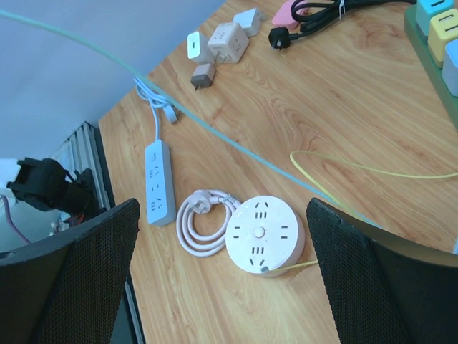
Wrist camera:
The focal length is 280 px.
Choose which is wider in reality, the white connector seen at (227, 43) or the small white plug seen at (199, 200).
the white connector
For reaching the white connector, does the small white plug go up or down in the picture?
up
